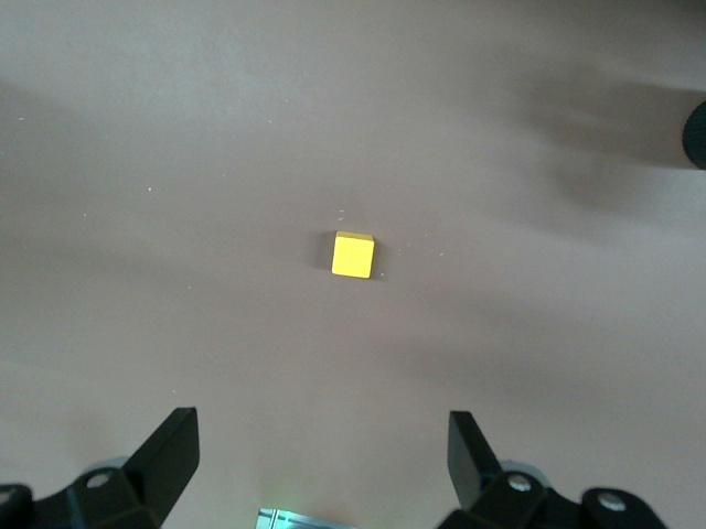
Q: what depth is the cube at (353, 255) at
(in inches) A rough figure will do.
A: ~22 in
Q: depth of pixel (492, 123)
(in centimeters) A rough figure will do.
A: ~55 cm
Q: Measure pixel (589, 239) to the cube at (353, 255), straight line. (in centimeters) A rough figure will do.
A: ~33 cm
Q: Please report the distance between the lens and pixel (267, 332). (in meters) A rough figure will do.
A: ~0.63 m
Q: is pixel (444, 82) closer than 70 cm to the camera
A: yes
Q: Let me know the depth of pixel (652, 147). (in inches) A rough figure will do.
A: ~22 in
